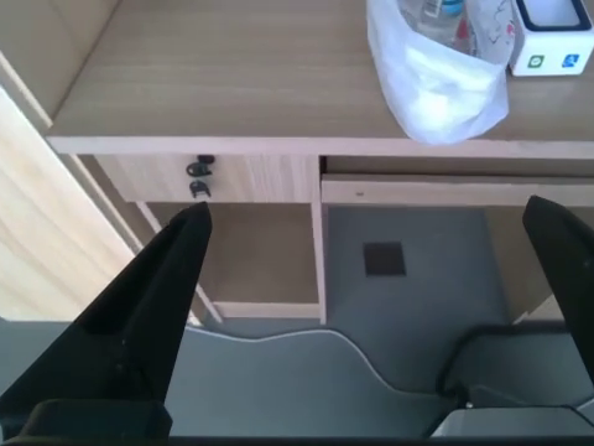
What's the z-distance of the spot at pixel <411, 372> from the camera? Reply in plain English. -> Looks like 97.9 cm.
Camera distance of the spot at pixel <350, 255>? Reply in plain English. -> Close to 117.1 cm.
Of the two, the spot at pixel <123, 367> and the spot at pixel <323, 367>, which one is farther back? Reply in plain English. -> I think the spot at pixel <323, 367>.
